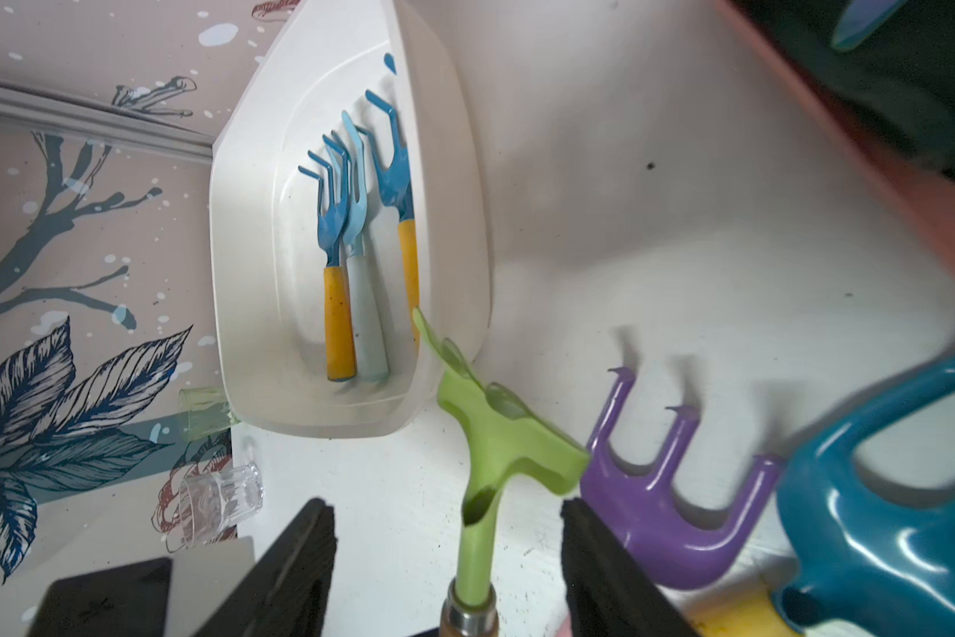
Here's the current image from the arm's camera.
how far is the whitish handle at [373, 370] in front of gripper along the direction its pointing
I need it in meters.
0.217 meters

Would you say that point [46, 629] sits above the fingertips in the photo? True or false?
False

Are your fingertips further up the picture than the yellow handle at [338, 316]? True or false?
False

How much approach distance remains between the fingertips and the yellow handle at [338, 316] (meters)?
0.257 meters

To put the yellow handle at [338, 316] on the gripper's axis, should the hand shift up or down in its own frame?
Down

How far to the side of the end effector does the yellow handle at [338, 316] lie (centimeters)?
Left: 10.0 centimeters

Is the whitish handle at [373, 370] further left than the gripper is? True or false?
True

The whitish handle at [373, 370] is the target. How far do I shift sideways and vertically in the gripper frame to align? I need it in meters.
Left: 0.063 meters, down: 0.121 meters

